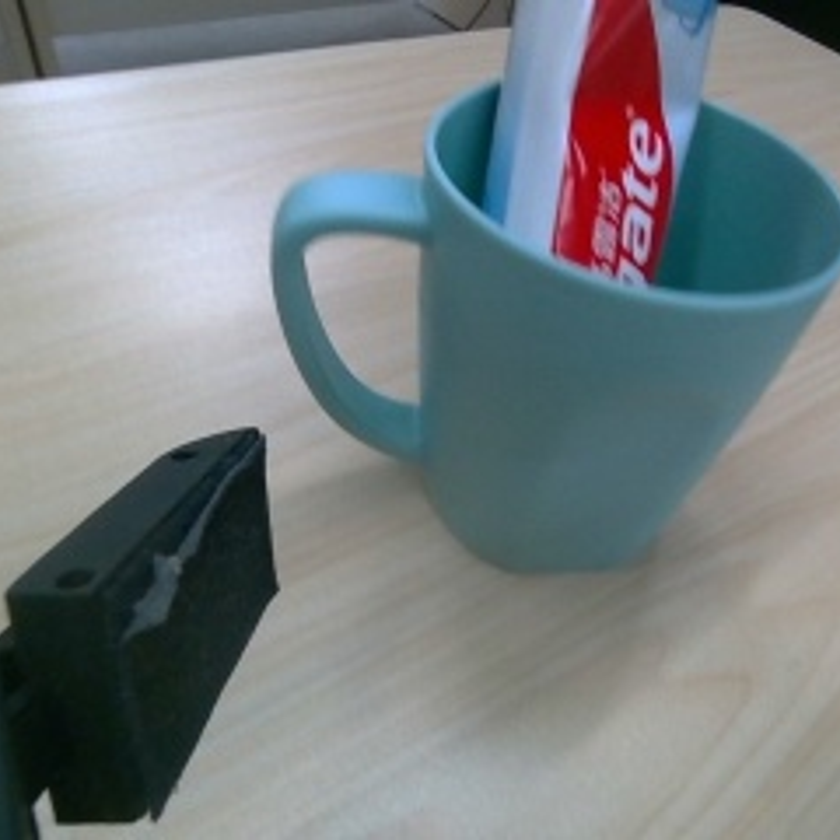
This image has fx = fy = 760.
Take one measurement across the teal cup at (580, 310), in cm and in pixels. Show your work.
Real size ≈ 8.8 cm
Endpoints: (397, 175), (738, 427)
Size in the image = √((738 - 397)² + (427 - 175)²) = 424 px
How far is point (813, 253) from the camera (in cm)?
16.0
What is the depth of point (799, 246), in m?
0.17
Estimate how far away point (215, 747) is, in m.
0.16
